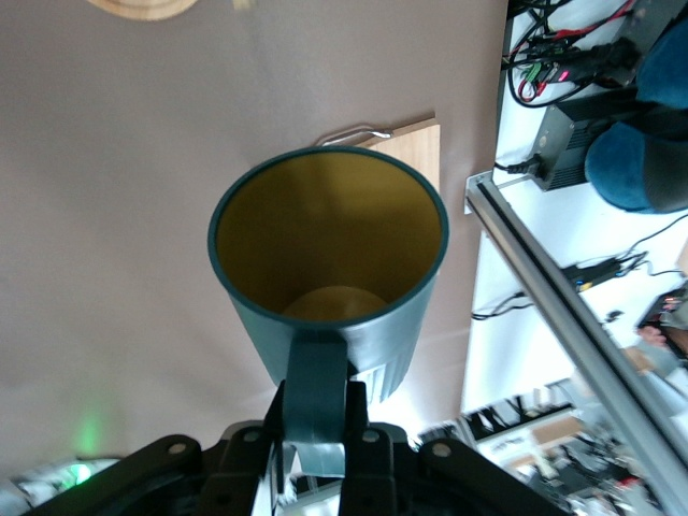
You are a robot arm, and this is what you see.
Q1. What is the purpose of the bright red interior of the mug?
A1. The interior is yellow, not red.

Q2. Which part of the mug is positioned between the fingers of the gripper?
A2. The handle of the mug is between the fingers of the gripper.

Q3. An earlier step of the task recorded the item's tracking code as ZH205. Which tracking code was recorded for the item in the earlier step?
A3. The recorded tracking code was ZH205.

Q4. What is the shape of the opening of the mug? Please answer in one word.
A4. Round

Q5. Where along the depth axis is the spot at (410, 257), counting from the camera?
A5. about 17.8 centimetres

